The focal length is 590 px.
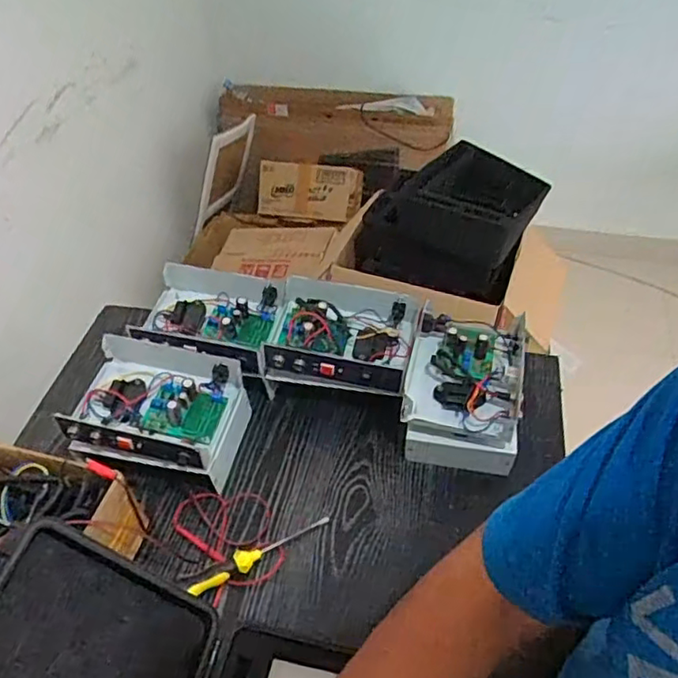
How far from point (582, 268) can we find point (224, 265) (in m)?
1.276

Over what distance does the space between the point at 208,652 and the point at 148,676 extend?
2.36 inches

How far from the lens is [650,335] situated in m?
1.980

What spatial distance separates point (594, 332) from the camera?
1.997 meters

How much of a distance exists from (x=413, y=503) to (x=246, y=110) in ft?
5.677

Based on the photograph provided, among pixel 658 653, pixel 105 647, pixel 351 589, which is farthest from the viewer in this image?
pixel 351 589

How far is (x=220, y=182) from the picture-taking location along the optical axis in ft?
6.559

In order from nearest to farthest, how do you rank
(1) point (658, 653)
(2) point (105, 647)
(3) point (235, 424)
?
(1) point (658, 653) → (2) point (105, 647) → (3) point (235, 424)

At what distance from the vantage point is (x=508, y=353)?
2.793ft

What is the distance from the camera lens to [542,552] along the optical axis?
1.258 ft

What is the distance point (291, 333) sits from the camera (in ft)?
2.886

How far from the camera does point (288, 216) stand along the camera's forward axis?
6.734 feet

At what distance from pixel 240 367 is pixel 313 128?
4.820ft

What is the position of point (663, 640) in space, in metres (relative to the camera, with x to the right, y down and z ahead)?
(0.161, 0.150, 0.296)

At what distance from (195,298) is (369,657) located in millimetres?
658

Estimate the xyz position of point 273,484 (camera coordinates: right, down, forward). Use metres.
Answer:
(-0.090, 0.198, 0.812)

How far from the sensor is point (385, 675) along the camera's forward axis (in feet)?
1.446

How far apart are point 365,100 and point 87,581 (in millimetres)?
1865

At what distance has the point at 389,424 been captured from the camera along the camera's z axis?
2.866 feet

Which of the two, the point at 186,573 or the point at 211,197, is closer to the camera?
the point at 186,573

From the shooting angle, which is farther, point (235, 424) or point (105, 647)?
point (235, 424)

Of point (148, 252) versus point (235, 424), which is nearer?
point (235, 424)

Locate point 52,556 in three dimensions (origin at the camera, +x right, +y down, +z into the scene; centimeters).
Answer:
(-25.0, 19.0, 52.0)
